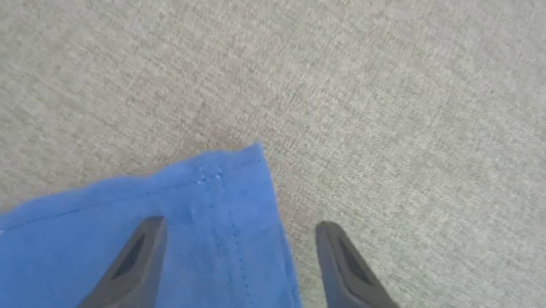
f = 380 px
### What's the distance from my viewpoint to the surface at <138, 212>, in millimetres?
104 millimetres

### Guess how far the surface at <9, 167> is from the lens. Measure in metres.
0.09 metres

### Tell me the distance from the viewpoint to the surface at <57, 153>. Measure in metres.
0.10 metres

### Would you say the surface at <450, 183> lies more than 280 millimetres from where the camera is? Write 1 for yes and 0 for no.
0

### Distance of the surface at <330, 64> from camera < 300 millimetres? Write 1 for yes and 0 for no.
1

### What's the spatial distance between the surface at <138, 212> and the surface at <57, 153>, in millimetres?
27 millimetres

